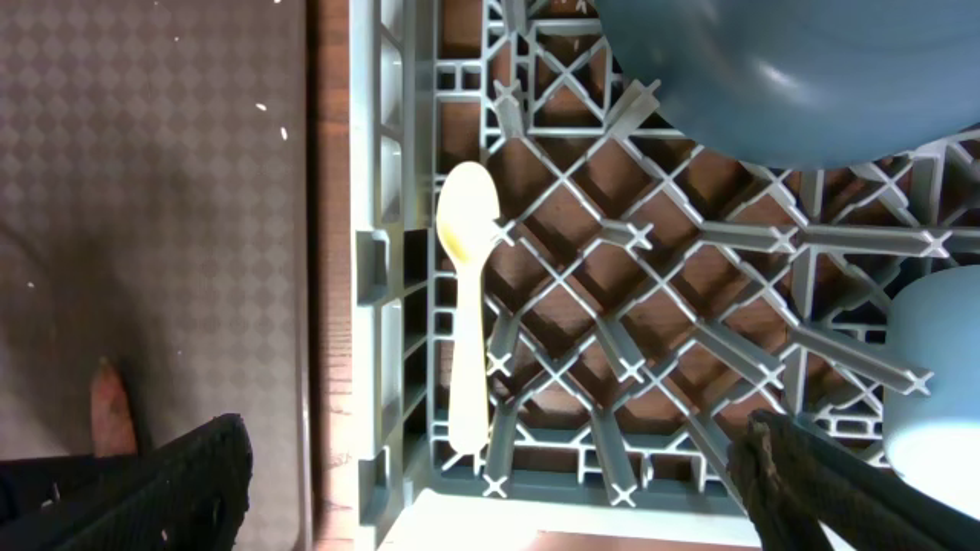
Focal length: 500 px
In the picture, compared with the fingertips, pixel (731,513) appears lower.
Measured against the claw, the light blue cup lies right.
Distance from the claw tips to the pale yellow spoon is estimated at 7in.
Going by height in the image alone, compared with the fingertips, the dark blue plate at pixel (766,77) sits higher.
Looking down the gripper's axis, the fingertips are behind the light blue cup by 3in.
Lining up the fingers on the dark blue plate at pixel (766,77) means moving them 4in right and 2in up.
